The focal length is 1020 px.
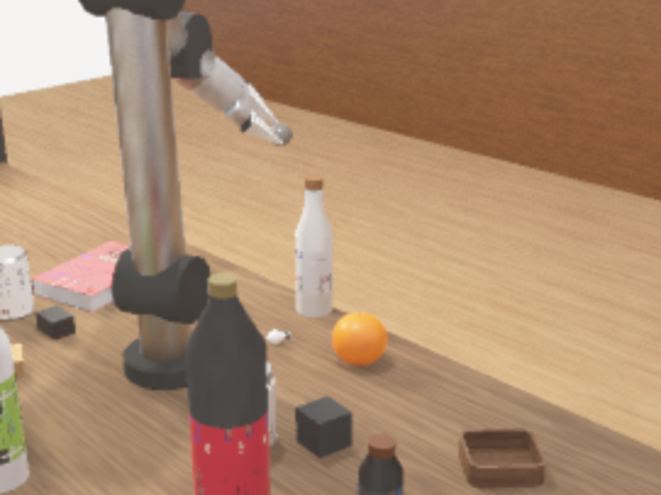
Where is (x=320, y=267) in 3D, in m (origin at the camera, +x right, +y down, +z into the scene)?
(-0.016, 0.032, 1.659)

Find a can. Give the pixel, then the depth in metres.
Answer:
(8, 284), 1.645 metres

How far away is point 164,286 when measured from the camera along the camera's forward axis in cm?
140.6

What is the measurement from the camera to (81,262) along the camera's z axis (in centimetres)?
182.9

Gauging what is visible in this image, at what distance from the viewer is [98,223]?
6.910 ft

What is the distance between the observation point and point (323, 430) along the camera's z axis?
1.289 meters

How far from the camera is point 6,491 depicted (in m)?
1.222

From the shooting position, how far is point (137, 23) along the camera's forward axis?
1275 mm

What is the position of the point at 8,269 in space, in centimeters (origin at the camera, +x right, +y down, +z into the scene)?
(-52.7, 3.5, 163.7)

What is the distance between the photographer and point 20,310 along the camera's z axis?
5.483 feet

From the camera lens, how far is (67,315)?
161.6 cm

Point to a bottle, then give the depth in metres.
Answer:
(228, 420), 1.075 metres

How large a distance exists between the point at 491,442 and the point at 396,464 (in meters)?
0.247
